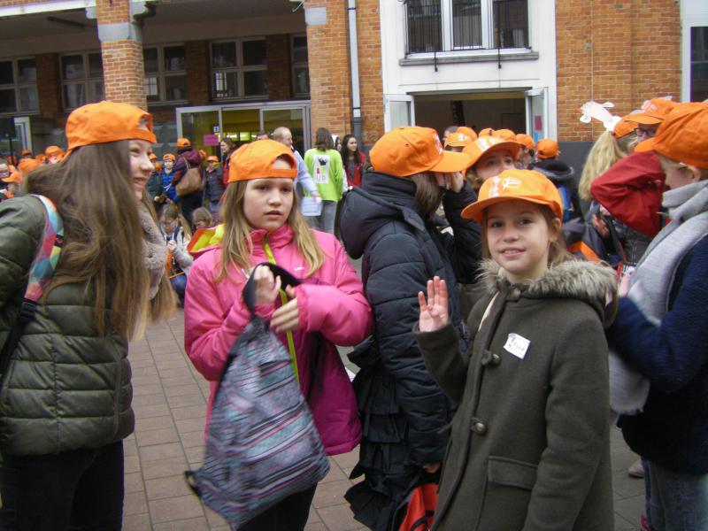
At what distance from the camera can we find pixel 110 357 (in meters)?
2.54

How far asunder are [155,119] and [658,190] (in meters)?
18.9

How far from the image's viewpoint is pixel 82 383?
2.45 metres

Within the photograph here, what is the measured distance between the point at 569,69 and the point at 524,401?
43.0ft

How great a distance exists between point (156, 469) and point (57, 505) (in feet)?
7.21

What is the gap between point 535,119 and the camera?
14523 millimetres

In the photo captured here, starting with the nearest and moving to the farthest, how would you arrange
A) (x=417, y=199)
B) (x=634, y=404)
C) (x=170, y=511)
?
(x=634, y=404)
(x=417, y=199)
(x=170, y=511)

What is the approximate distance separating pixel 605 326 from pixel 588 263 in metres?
0.21

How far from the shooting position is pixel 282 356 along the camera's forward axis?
2498 mm

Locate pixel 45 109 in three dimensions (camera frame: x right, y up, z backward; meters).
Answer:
(-8.78, 4.45, -21.02)

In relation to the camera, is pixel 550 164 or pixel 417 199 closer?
pixel 417 199

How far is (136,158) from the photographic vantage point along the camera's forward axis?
275cm

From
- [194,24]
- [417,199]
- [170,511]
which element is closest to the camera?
[417,199]

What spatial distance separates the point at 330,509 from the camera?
4.06 meters

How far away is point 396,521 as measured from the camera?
288 centimetres

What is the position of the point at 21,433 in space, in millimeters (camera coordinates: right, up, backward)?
(-1065, -538, -2365)

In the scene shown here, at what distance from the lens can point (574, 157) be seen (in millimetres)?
14109

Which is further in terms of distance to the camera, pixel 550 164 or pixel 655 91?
pixel 655 91

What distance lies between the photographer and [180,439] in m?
5.08

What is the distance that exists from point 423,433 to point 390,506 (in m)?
0.39

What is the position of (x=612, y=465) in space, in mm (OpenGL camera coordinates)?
(1587, -1223, -4523)

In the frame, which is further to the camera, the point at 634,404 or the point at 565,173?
the point at 565,173

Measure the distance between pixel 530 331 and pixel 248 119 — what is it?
56.1ft
